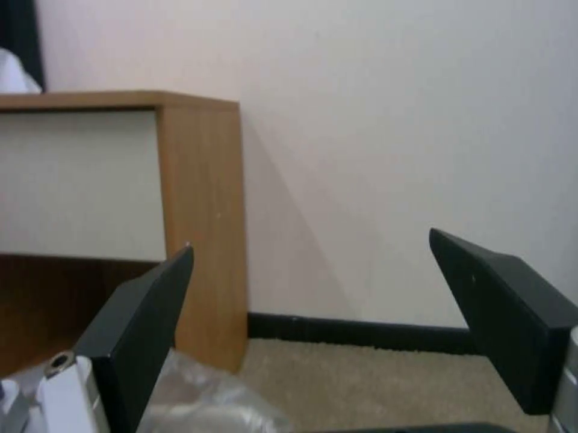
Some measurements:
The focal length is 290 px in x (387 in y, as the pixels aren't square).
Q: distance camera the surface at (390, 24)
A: It's 0.595 metres away.
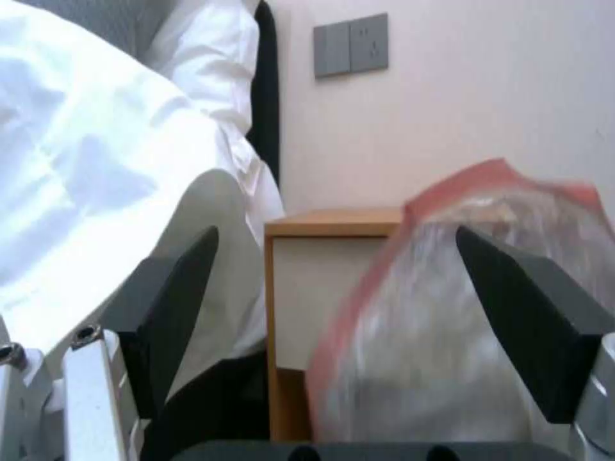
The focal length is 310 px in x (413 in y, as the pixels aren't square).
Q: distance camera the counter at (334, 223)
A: It's 0.414 metres away.
